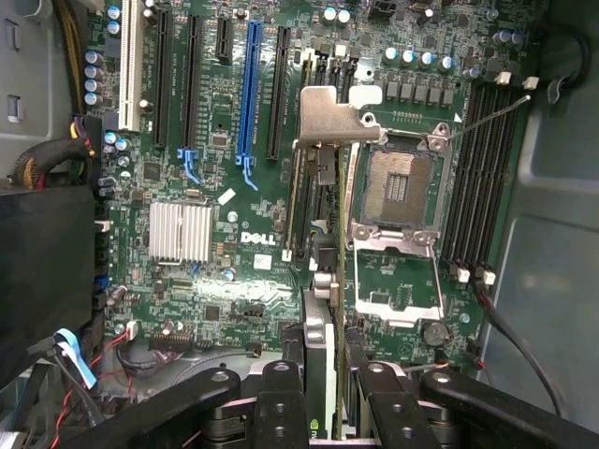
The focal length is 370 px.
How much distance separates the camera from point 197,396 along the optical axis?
9.1 cm

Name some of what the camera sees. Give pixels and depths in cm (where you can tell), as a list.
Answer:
- CPU socket (397, 187): 27.8 cm
- motherboard (207, 187): 27.4 cm
- gpu (321, 309)

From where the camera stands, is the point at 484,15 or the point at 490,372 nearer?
the point at 484,15

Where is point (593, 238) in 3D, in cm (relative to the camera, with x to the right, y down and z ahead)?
(17.0, 0.5, 21.0)

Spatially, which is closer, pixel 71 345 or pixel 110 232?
pixel 71 345

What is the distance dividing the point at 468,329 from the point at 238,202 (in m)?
0.215

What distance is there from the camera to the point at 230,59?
257 millimetres

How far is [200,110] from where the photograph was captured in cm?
26.4

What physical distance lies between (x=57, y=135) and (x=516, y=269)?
338mm

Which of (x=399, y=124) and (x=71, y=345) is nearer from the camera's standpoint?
(x=71, y=345)

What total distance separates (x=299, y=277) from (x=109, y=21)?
22.5cm

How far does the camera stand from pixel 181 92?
26.1 cm

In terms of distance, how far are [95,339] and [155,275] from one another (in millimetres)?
64

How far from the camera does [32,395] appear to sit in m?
0.238

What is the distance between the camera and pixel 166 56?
254 mm

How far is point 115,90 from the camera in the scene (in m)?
0.258

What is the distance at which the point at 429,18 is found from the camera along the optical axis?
0.252 meters

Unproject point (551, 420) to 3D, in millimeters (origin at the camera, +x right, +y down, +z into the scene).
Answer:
(58, 44, 83)
